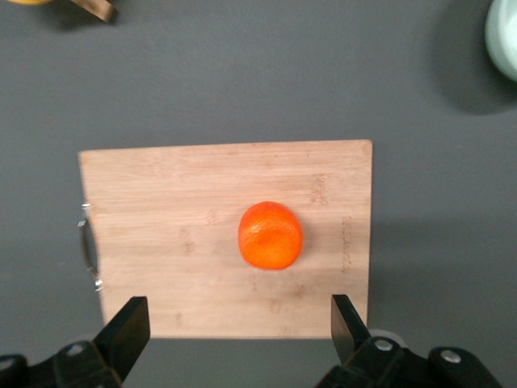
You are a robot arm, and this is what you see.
What move in the plane normal to the approach direction makes the tool tip face the wooden cutting board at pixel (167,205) head-on? Report lengths in centimetres.
left by 10.0 centimeters, up by 3.5 centimeters
Is the orange at pixel (270,229) less than 8.1 centimeters from where the fingers end? Return a boolean.
false
